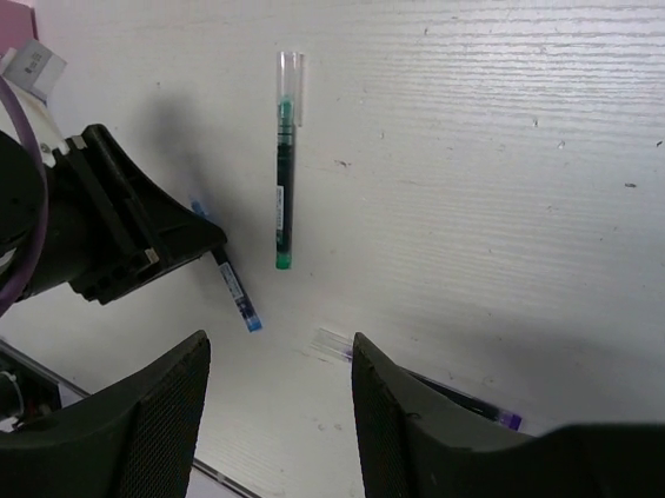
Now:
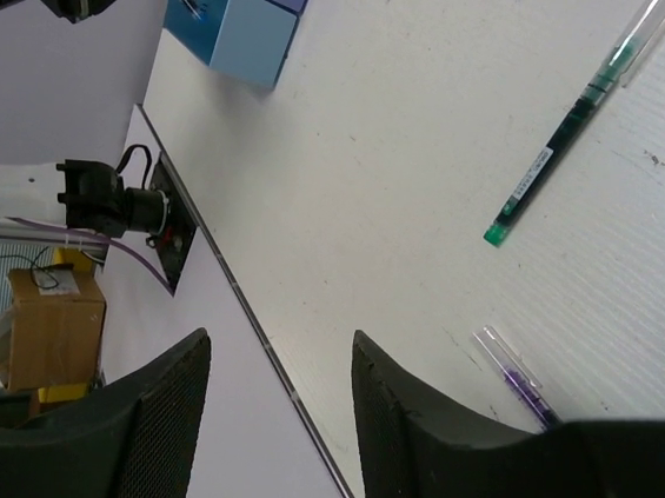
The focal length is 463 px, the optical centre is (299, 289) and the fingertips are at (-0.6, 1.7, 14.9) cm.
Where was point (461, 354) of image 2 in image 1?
[315, 360]
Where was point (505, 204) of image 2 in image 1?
[276, 237]
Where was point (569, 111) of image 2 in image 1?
[277, 155]
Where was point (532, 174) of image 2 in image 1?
[280, 208]
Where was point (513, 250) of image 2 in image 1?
[300, 265]
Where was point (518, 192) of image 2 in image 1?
[279, 224]
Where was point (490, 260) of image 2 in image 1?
[291, 281]
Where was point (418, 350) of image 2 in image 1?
[287, 376]
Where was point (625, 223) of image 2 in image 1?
[352, 211]
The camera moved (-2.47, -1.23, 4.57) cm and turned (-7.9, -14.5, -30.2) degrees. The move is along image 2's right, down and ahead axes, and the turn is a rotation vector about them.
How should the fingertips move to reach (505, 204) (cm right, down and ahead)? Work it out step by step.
In image 1: (276, 237)
Lens distortion: small
Without the rotation = (276, 237) rotated by (7.9, 14.5, 30.2) degrees = (439, 198)
Shift in x = 439 - 505 = -66 px
Pixels from centre = 439 - 299 = 140 px
Depth = (focal length * move right - pixels from centre * move ahead) / shift = (463 * (-2.47) - 140 * 4.57) / (-66) = (-1143.61 - 639.8) / (-66) = -1783.41 / (-66) = 27.0 cm
Right of the camera = (x - centre x) * depth / focal length = (505 - 299) * 27.0 / 463 = 12.0 cm
Down from the camera = (y - centre y) * depth / focal length = (204 - 289) * 27.0 / 463 = -5.0 cm
Offset = (right, down, depth) - fingertips = (12.0, -5.0, 27.0) - (-0.6, 1.7, 14.9) = (12.6, -6.7, 12.1) cm
Would the fingertips close on that exact spot? no
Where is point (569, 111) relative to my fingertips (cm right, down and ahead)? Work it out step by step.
In image 1: (277, 155)
Lens distortion: small
Without the rotation = (277, 155) rotated by (7.9, 14.5, 30.2) degrees = (488, 118)
Shift in x = 488 - 569 = -81 px
Pixels from centre = 488 - 299 = 189 px
Depth = (focal length * move right - pixels from centre * move ahead) / shift = (463 * (-2.47) - 189 * 4.57) / (-81) = (-1143.61 - 863.73) / (-81) = -2007.34 / (-81) = 24.8 cm
Right of the camera ≈ 14.8 cm
Down from the camera ≈ -9.6 cm
Offset = (right, down, depth) - fingertips = (14.8, -9.6, 24.8) - (-0.6, 1.7, 14.9) = (15.4, -11.3, 9.9) cm
Would the fingertips close on that exact spot? no
